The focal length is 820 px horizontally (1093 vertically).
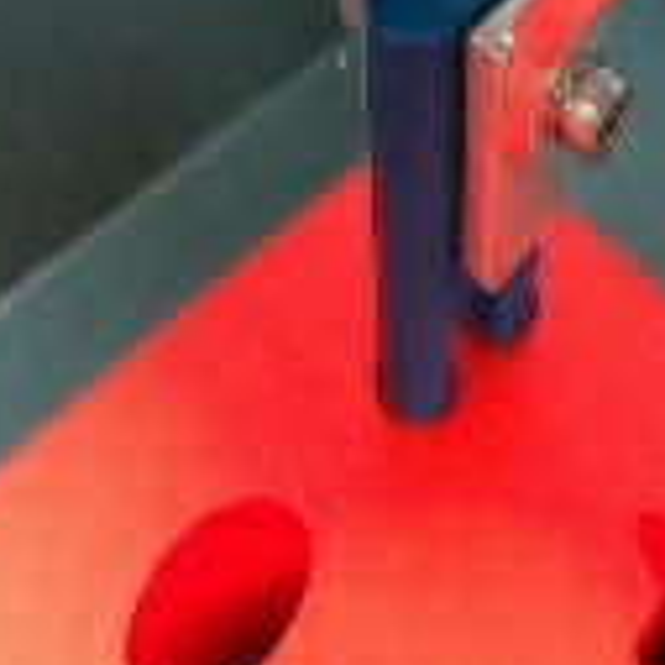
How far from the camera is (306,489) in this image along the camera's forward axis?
16.3 cm

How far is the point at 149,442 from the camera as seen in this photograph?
17.1 cm

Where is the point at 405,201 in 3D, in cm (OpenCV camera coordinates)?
(1.2, -1.6, 13.4)

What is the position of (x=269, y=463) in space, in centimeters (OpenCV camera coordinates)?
(-1.2, 2.0, 16.7)

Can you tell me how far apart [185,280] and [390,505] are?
0.120 metres

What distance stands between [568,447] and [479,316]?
0.028m

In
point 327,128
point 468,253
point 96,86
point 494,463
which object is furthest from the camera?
point 327,128

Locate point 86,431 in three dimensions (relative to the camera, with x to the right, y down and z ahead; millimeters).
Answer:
(-50, 15, 173)

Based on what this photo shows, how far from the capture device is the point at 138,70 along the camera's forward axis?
0.877 ft

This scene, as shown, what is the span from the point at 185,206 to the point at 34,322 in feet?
0.180

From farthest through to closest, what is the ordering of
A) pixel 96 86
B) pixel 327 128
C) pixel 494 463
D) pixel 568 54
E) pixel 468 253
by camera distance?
1. pixel 327 128
2. pixel 96 86
3. pixel 494 463
4. pixel 468 253
5. pixel 568 54

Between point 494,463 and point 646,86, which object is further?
point 646,86

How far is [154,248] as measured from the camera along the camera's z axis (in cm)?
26.7

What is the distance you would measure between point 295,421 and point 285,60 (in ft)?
0.514

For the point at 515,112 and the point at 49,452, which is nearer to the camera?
the point at 515,112

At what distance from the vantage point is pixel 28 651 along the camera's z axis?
0.492ft

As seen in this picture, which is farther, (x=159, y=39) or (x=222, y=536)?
(x=159, y=39)

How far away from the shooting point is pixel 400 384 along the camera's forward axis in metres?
0.162

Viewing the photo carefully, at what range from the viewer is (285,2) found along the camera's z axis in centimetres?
29.4

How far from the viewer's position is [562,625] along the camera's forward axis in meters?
0.146

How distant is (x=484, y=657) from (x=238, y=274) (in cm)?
8.8

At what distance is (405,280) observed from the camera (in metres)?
0.145

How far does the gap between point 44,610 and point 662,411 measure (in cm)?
12.6
